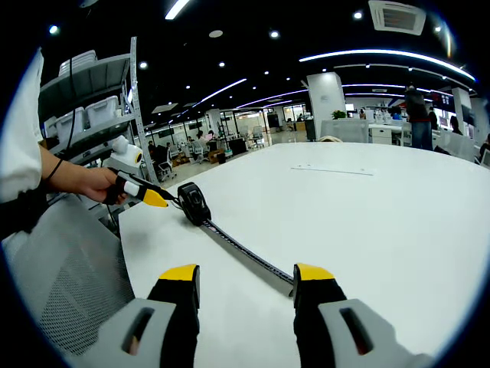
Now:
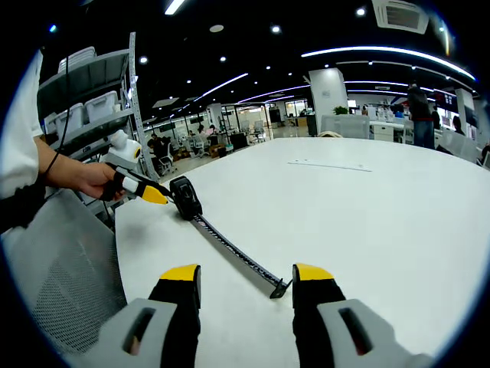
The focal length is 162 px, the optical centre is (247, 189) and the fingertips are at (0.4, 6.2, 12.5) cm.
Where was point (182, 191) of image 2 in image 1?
[191, 197]
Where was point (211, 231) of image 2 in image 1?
[223, 236]
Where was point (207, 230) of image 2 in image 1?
[219, 235]
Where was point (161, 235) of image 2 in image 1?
[169, 240]
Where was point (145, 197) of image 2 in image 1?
[146, 200]
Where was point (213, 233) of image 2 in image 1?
[226, 238]
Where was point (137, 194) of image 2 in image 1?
[138, 198]
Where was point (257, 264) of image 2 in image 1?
[274, 267]
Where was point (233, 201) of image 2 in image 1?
[242, 206]
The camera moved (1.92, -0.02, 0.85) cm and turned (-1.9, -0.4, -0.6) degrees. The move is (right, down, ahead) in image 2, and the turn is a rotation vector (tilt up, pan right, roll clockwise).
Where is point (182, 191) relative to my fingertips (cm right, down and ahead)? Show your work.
In image 1: (191, 197)
Lens distortion: too large to triangulate
Estimated depth ~ 31.7 cm
Right of the camera ~ -13.4 cm
Down from the camera ~ 0.3 cm
Offset = (right, down, depth) - fingertips = (-13.4, 0.3, 31.7) - (0.4, 6.2, 12.5) = (-13.8, -5.9, 19.2) cm
Between the fingers? no
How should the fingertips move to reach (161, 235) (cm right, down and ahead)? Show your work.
In image 1: (169, 240)
Lens distortion: too large to triangulate
Estimated depth ~ 29.0 cm
Right of the camera ~ -17.5 cm
Down from the camera ~ 9.4 cm
Offset = (right, down, depth) - fingertips = (-17.5, 9.4, 29.0) - (0.4, 6.2, 12.5) = (-17.9, 3.2, 16.5) cm
Between the fingers? no
